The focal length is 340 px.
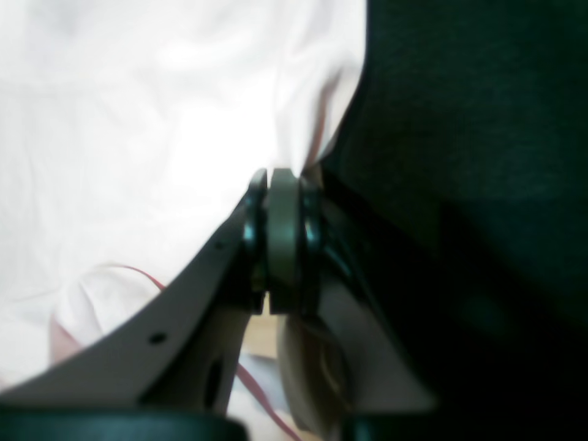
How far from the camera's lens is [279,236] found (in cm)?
9.0

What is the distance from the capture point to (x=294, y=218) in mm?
92

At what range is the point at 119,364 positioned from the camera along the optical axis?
0.171 ft

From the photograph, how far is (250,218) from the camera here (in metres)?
0.091

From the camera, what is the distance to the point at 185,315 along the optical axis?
0.063m

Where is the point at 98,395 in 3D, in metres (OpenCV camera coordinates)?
(-0.027, 0.024, 0.046)

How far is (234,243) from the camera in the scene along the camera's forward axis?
0.084m

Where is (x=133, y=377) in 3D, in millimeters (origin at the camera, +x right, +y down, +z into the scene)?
(-24, 23, 49)

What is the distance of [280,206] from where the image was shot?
9.4 cm

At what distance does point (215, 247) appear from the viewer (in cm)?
8.4

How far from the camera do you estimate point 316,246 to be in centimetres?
8.8

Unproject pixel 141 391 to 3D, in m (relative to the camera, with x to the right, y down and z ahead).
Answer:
(-0.021, 0.024, 0.047)
